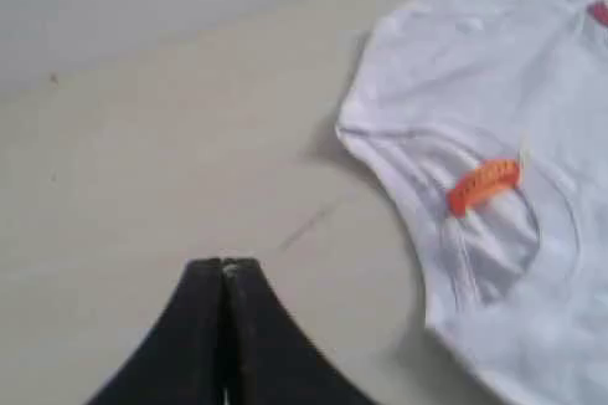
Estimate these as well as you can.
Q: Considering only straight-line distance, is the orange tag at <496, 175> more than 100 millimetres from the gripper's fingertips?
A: yes
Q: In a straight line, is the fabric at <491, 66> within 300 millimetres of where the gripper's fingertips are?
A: no
